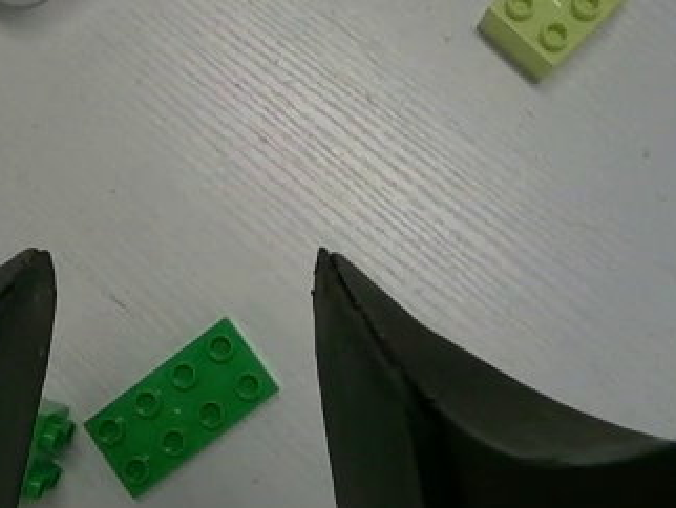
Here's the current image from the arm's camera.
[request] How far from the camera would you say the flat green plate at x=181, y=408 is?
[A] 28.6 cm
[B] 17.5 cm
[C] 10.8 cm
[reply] [A]
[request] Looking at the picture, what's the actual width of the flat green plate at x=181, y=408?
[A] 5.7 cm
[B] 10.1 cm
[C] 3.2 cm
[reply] [C]
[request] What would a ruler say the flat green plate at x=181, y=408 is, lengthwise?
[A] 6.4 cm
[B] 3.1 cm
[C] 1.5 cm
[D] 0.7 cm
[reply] [A]
